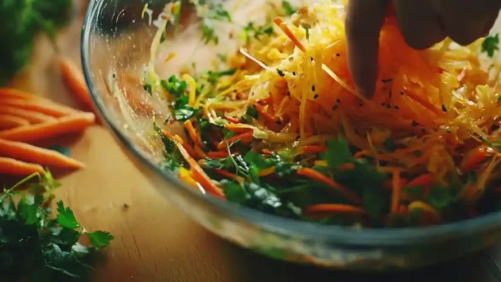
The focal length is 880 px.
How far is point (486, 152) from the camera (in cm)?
49.0
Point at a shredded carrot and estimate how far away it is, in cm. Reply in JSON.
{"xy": [328, 183], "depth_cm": 47.5}
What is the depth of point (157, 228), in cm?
53.4
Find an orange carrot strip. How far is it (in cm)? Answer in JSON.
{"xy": [333, 209], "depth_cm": 46.5}
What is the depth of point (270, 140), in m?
0.52
